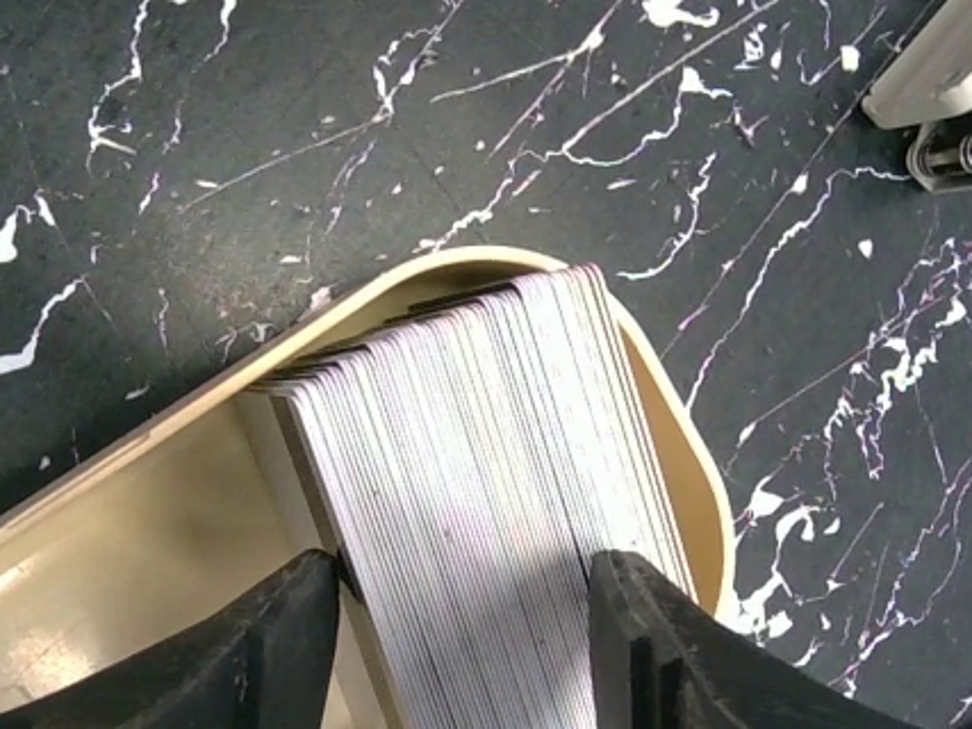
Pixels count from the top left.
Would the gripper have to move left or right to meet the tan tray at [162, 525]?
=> left
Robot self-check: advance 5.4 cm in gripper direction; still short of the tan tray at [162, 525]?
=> No
